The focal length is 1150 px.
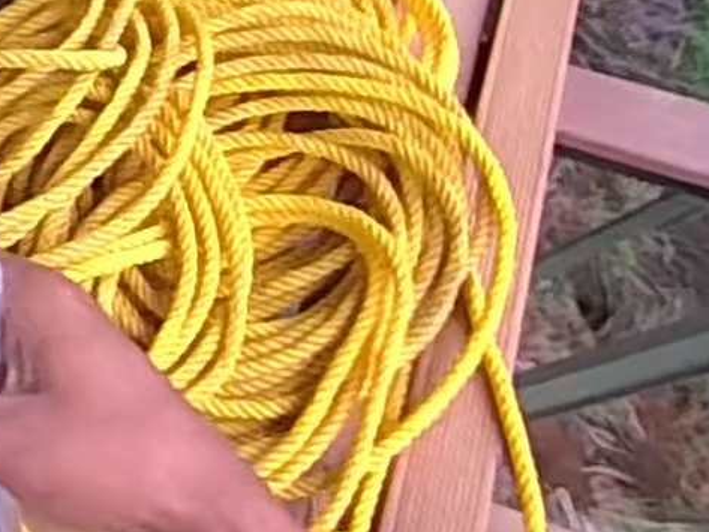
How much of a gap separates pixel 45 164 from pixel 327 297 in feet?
0.803

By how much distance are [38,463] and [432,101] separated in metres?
0.659

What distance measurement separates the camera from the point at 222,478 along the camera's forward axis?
387 mm

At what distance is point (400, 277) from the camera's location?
0.876m

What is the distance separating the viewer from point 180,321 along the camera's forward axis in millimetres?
856

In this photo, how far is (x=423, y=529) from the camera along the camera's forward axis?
33.09 inches

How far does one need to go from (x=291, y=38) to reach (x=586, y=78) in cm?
31.7

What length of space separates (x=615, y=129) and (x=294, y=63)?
0.334 metres

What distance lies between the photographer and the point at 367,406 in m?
0.856

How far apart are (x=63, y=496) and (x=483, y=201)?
62.3 cm

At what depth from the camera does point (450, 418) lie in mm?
892

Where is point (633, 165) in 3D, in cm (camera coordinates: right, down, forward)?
(24.7, -9.6, 115.0)

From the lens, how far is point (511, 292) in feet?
3.088

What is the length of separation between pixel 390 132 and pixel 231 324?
0.208 m

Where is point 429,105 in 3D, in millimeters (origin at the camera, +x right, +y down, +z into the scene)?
(57, -130, 962)

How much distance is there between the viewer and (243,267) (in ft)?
2.897

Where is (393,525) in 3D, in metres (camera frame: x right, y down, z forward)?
(0.022, 0.177, 0.837)

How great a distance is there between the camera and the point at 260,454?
83.6 cm
